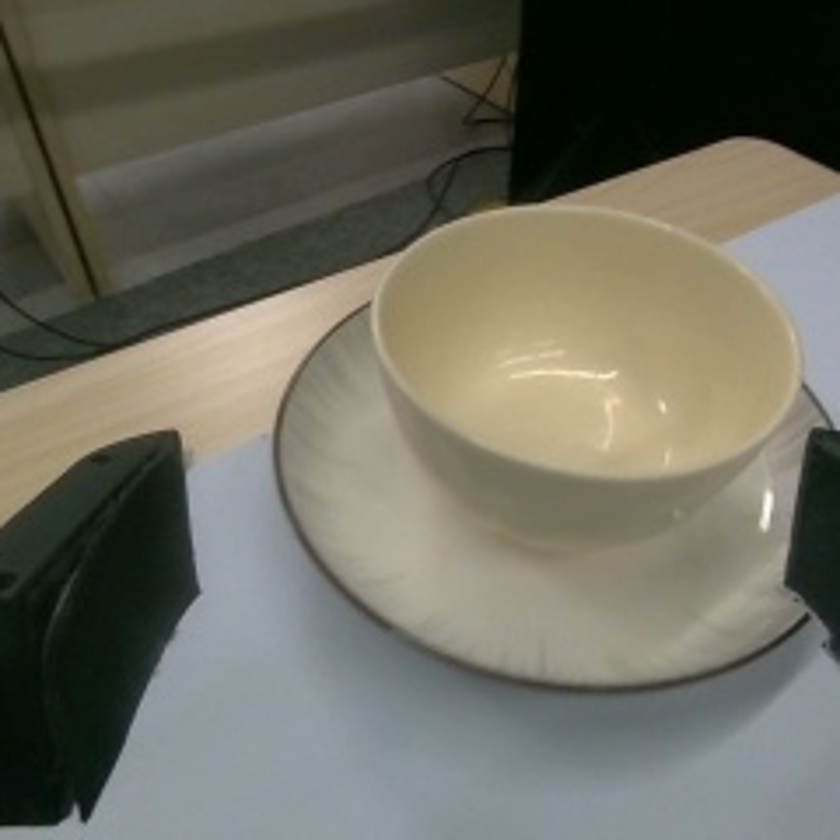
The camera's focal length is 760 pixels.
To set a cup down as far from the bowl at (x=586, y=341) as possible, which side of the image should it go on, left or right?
left
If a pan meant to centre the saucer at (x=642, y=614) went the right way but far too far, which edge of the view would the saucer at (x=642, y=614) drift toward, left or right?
left
